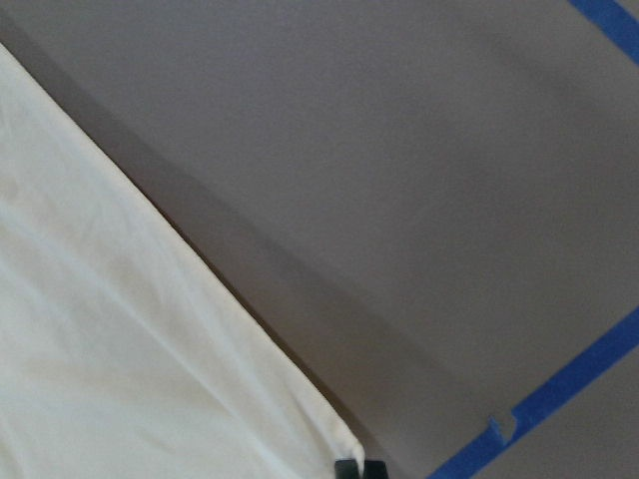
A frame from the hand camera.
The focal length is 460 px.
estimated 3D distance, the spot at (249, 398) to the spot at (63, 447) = 4.0 in
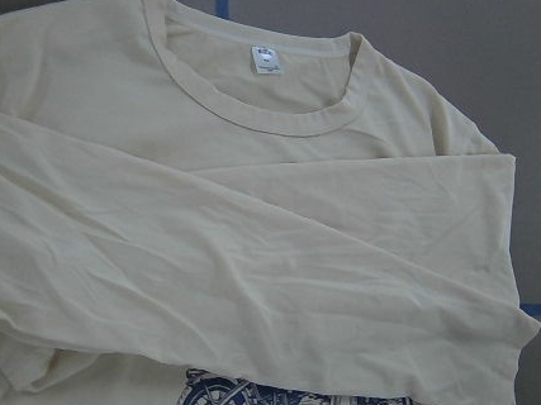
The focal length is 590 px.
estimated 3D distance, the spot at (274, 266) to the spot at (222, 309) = 1.9 in
